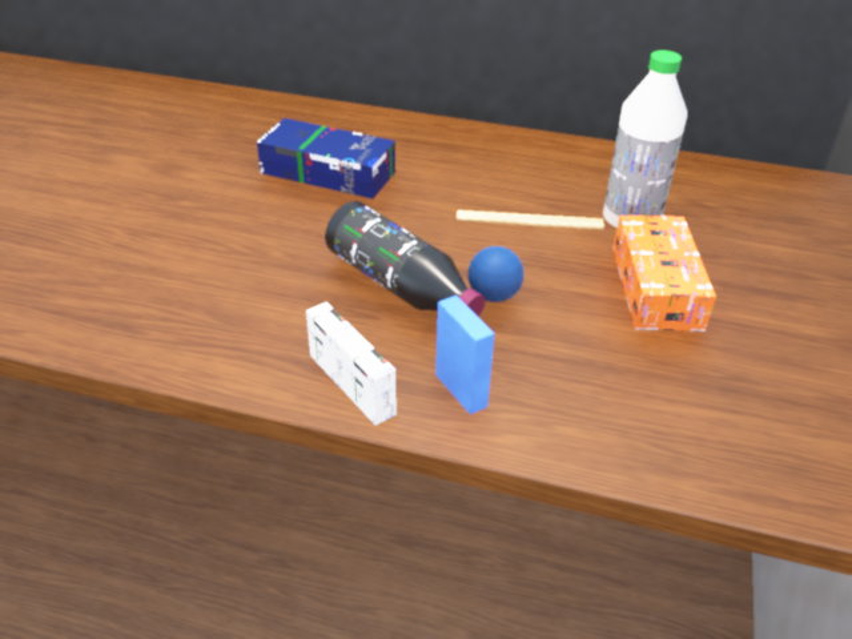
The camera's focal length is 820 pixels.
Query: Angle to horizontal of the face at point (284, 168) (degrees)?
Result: 90°
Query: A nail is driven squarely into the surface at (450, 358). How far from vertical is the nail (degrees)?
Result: 90°
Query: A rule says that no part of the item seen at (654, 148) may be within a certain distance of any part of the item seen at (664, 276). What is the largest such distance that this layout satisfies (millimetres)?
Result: 35 millimetres
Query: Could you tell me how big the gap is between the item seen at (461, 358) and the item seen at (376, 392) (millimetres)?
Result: 56 millimetres
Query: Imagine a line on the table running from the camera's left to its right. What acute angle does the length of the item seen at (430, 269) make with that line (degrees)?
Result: 46°
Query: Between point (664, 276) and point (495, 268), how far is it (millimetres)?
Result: 166 millimetres
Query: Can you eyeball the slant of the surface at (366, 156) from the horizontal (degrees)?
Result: 0°
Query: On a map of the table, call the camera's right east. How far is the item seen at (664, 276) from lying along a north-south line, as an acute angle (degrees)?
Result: 0°
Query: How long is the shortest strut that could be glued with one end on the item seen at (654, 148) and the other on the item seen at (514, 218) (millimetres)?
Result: 6 millimetres
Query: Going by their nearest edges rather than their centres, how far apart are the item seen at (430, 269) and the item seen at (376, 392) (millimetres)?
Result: 83 millimetres
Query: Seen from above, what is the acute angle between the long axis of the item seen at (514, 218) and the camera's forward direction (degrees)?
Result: 86°
